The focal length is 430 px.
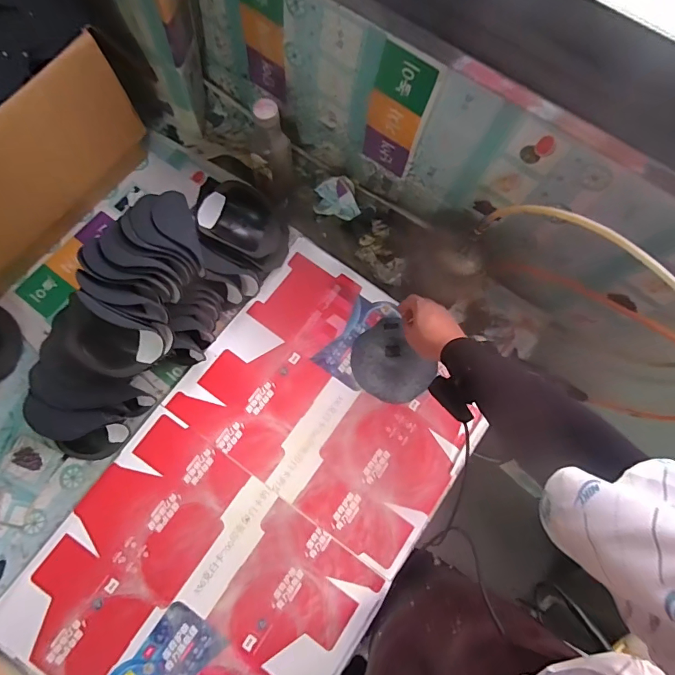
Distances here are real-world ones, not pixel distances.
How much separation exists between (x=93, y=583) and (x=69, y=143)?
0.69m

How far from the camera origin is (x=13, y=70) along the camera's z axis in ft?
1.92

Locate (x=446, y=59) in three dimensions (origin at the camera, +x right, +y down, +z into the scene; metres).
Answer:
(0.141, -0.359, 0.571)

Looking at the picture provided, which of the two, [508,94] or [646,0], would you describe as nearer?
[508,94]

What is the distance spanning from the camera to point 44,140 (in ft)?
2.16

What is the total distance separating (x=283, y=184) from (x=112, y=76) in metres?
0.31

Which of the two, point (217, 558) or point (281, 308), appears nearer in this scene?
point (217, 558)

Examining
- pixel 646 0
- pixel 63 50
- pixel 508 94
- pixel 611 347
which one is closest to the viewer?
pixel 508 94

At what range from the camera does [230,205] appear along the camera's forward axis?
738mm

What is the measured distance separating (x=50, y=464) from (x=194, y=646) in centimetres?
36.7

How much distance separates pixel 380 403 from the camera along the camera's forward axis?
0.74 meters

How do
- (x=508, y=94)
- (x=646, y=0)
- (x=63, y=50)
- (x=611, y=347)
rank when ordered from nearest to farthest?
(x=508, y=94)
(x=63, y=50)
(x=611, y=347)
(x=646, y=0)

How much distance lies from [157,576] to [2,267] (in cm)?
56.8

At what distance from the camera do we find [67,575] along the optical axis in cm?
62.4

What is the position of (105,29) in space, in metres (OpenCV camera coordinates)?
(-0.396, -0.523, 0.731)

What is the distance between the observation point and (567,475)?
305mm

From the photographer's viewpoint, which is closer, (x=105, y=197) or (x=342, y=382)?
(x=342, y=382)

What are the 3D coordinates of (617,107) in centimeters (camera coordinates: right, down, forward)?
(31.3, -25.7, 49.9)

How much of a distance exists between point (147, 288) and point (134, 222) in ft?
0.31

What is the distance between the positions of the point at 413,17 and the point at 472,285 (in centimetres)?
41.4

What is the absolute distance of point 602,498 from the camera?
0.889 ft

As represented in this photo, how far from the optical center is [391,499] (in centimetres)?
69.3

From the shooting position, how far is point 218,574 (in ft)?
2.11
